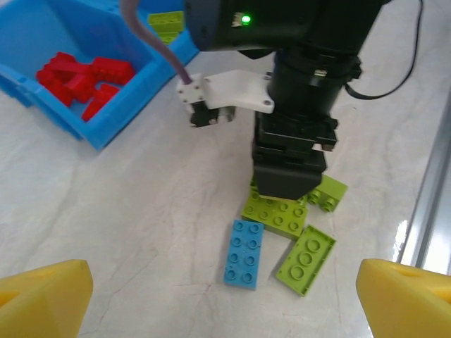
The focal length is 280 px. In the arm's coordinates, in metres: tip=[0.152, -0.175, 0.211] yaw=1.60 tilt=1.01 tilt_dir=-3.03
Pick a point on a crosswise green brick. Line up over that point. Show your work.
Crosswise green brick: pixel (282, 217)
Where the gripper would land: (249, 315)
Offset right in the image ≈ 0.040 m
Offset up in the image ≈ 0.087 m
Image right, in the arm's axes = (cos(yaw), sin(yaw)) = (cos(1.60), sin(1.60)) = (-0.029, 1.000)
Image up, in the arm's axes = (-sin(yaw), cos(yaw)) = (-1.000, -0.029)
Move = offset right × image right + offset up × image up = 0.040 × (-0.029, 1.000) + 0.087 × (-1.000, -0.029) = (-0.088, 0.037) m
New position = tip + move = (0.152, -0.175) + (-0.088, 0.037) = (0.064, -0.138) m
Length of the move = √((-0.088)² + 0.037²) = 0.095 m
Lined up before moving (within 0.02 m)? 0.095 ≥ 0.02, so no
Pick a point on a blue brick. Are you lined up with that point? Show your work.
Blue brick: pixel (243, 256)
Where the gripper would land: (249, 315)
Offset right in the image ≈ -0.003 m
Offset up in the image ≈ 0.050 m
Image right, in the arm's axes = (cos(yaw), sin(yaw)) = (cos(1.60), sin(1.60)) = (-0.029, 1.000)
Image up, in the arm's axes = (-sin(yaw), cos(yaw)) = (-1.000, -0.029)
Move = offset right × image right + offset up × image up = -0.003 × (-0.029, 1.000) + 0.050 × (-1.000, -0.029) = (-0.050, -0.004) m
New position = tip + move = (0.152, -0.175) + (-0.050, -0.004) = (0.102, -0.179) m
Length of the move = √((-0.050)² + (-0.004)²) = 0.050 m
Lined up (within 0.02 m)? 0.050 ≥ 0.02, so no
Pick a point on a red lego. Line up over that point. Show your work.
Red lego: pixel (118, 72)
Where the gripper would land: (249, 315)
Offset right in the image ≈ -0.178 m
Offset up in the image ≈ 0.324 m
Image right, in the arm's axes = (cos(yaw), sin(yaw)) = (cos(1.60), sin(1.60)) = (-0.029, 1.000)
Image up, in the arm's axes = (-sin(yaw), cos(yaw)) = (-1.000, -0.029)
Move = offset right × image right + offset up × image up = -0.178 × (-0.029, 1.000) + 0.324 × (-1.000, -0.029) = (-0.319, -0.187) m
New position = tip + move = (0.152, -0.175) + (-0.319, -0.187) = (-0.167, -0.362) m
Length of the move = √((-0.319)² + (-0.187)²) = 0.370 m
Lined up before moving (within 0.02 m)? 0.370 ≥ 0.02, so no
